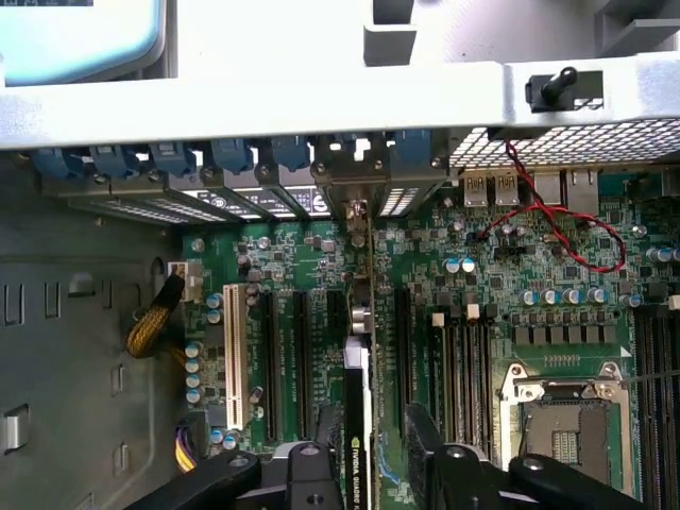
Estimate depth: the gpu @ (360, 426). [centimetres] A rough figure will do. 18 centimeters.
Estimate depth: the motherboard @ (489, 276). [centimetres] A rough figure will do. 26 centimeters.
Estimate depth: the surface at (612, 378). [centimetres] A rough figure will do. 25 centimeters.
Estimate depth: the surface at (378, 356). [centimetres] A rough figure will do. 26 centimeters.
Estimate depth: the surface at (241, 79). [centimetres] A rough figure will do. 11 centimeters.
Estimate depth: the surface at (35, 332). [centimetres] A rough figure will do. 15 centimeters.
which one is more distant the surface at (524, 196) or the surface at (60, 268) The surface at (524, 196).
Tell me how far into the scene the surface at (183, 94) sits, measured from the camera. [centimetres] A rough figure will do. 11 centimeters.
